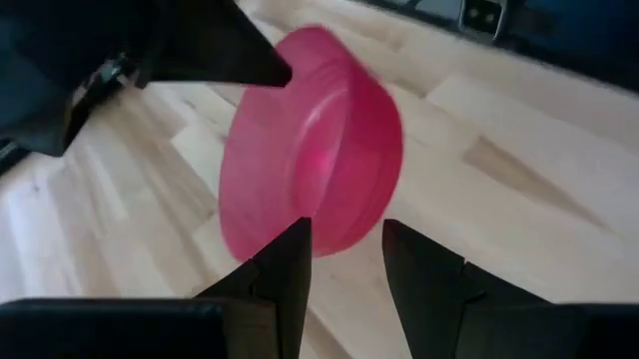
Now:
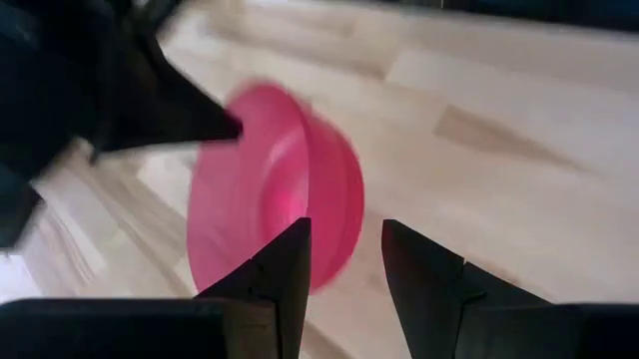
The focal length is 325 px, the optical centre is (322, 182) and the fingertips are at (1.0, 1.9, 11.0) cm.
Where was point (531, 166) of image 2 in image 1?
[546, 206]
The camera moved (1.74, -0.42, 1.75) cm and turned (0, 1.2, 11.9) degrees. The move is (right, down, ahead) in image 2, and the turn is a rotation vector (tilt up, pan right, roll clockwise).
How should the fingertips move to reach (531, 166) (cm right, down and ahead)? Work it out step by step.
Match in image 1: (546, 206)
Lens distortion: small
Without the rotation = (546, 206) rotated by (0, -1.2, -11.9) degrees = (536, 160)
Parallax in y = 160 - 166 = -6 px, too small to triangulate
Depth by eye ~ 25.2 cm
Right of the camera ~ 16.5 cm
Down from the camera ~ -1.3 cm
From the fingertips = (right, down, depth) - fingertips = (16.5, -1.3, 25.2) - (1.0, 1.9, 11.0) = (15.5, -3.2, 14.2) cm
Would the fingertips close on that exact spot? no
